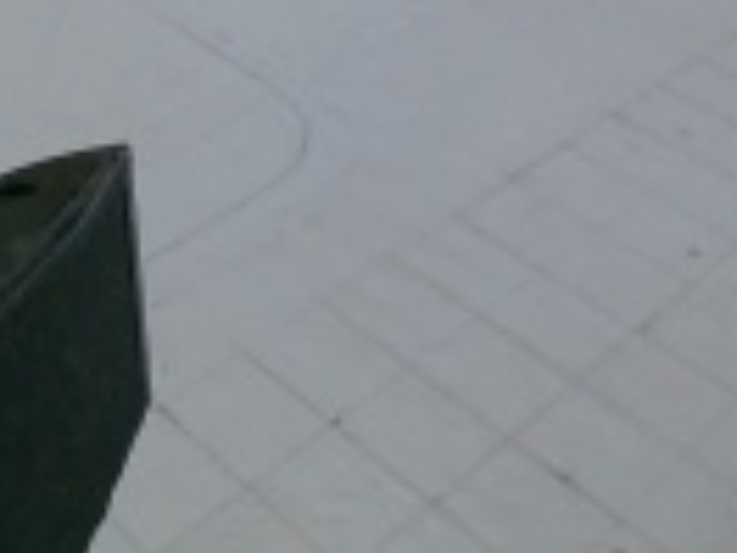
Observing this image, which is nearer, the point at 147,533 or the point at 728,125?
the point at 147,533

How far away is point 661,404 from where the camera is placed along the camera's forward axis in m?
0.225

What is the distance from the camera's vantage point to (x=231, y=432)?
21.6 centimetres

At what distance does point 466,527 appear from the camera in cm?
20.3

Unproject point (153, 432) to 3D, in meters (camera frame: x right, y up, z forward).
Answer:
(-0.037, -0.027, 0.216)

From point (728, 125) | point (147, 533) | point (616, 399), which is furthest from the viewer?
point (728, 125)

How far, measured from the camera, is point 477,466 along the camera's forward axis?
212 mm

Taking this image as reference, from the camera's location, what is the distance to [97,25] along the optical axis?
1.035 feet

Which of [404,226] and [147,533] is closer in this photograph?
[147,533]

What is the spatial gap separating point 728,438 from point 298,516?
0.079m

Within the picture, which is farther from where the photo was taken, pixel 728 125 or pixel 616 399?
pixel 728 125

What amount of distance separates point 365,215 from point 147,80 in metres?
0.073

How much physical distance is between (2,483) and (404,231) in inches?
7.28

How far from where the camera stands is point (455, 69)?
0.309 metres

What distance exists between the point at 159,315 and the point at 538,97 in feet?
0.381

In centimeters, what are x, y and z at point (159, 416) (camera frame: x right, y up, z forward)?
(-3.6, -2.4, 21.9)

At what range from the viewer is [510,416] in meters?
0.221

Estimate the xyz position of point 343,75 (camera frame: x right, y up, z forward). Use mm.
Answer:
(-6, 51, 303)

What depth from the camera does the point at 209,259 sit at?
0.819ft

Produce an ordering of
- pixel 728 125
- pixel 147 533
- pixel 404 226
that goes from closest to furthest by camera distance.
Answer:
pixel 147 533
pixel 404 226
pixel 728 125

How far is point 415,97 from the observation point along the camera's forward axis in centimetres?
29.7
